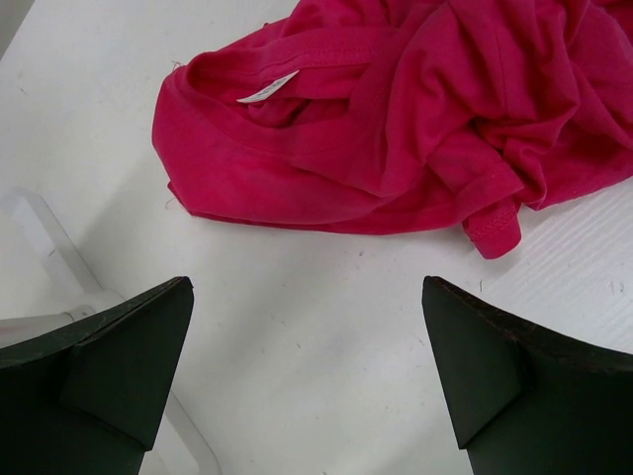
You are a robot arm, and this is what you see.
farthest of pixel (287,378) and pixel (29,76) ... Pixel (29,76).
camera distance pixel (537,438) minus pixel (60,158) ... -34 centimetres.
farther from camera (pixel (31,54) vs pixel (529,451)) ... Pixel (31,54).
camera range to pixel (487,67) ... 18 centimetres.
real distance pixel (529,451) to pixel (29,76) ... 57 centimetres.
